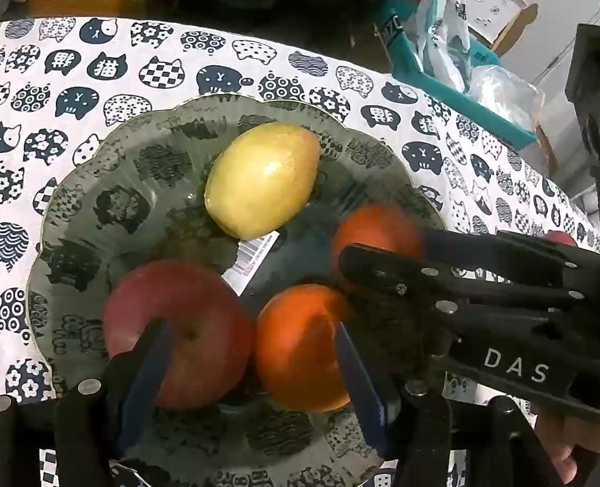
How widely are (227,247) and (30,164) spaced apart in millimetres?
169

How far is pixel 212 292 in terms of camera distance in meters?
0.139

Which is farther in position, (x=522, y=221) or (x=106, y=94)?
(x=522, y=221)

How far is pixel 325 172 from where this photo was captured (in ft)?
0.782

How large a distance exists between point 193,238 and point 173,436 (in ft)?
0.416

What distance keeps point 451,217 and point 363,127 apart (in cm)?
11.2

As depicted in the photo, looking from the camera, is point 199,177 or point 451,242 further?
point 199,177

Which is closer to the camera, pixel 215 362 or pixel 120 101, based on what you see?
pixel 215 362

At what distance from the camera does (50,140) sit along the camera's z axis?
0.616 ft

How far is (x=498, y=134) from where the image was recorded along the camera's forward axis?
50.4 cm

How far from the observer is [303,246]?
0.742ft

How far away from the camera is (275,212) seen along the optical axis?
0.183 m

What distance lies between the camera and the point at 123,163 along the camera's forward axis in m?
0.202

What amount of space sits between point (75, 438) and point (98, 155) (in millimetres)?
184

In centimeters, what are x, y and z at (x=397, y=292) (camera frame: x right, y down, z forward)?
(3.8, 1.9, 12.1)

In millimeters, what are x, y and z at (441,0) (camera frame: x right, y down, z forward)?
(248, -384, 377)

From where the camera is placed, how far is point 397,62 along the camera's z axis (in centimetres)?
44.1

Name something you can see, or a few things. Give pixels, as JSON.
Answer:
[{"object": "scalloped green glass plate", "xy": [79, 221]}]
